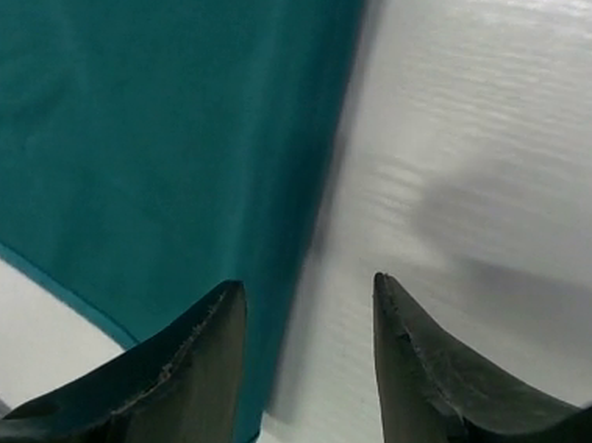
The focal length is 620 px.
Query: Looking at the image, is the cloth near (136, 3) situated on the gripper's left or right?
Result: left
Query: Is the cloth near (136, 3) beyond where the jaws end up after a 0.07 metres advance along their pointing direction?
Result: yes
